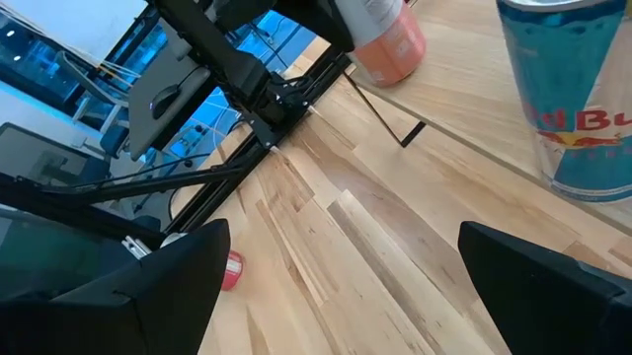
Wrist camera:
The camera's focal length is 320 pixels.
1. Is the blue cans at pixel column 578, row 109 less than 8 inches away from the gripper tips or not?
Yes
